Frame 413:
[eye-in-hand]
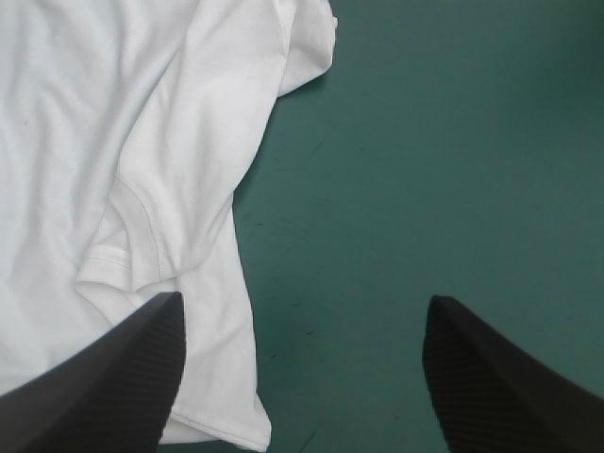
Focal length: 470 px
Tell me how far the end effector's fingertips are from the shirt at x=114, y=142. approx. 291 mm
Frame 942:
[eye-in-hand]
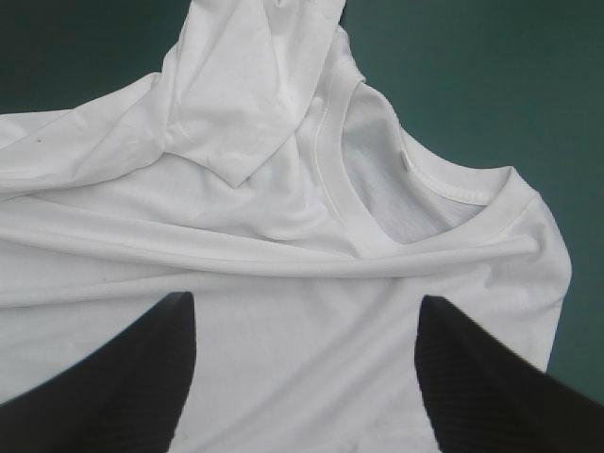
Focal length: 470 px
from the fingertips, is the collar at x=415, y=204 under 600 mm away yep
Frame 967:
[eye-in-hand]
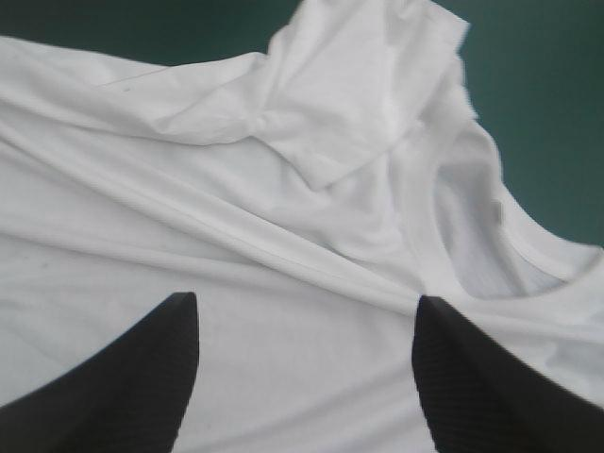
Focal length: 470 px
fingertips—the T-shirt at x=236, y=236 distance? approx. 217 mm
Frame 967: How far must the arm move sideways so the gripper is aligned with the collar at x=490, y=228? right: 133 mm
